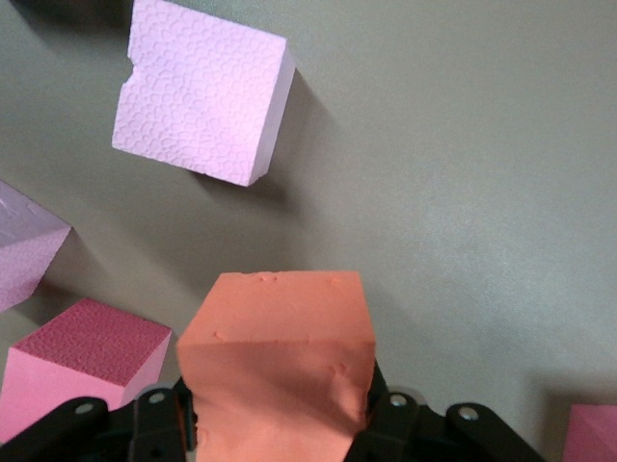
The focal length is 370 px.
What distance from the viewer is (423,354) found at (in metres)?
0.24

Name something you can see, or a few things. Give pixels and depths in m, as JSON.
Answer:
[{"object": "held orange block", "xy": [274, 356], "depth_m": 0.110}]

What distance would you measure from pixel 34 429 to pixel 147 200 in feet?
0.49

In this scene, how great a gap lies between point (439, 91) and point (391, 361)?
0.545 feet

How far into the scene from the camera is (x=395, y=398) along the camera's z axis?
0.11 meters

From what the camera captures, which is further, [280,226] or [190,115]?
[280,226]

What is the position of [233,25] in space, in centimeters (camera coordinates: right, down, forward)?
(-3.0, -8.0, 14.1)

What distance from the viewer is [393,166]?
0.21 meters

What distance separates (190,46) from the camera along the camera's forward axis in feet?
0.47

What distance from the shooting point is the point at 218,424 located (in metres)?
0.12

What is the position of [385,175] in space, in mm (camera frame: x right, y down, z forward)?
(42, -34, 214)

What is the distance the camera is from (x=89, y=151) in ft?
0.71

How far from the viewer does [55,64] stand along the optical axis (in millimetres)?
206

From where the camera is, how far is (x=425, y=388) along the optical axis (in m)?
0.25

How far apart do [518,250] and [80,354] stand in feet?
0.83

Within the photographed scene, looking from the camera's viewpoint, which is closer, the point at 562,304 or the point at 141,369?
the point at 141,369

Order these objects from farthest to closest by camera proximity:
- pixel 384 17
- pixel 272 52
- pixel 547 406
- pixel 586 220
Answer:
pixel 547 406 → pixel 586 220 → pixel 384 17 → pixel 272 52

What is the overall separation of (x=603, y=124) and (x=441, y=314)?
13.9 cm
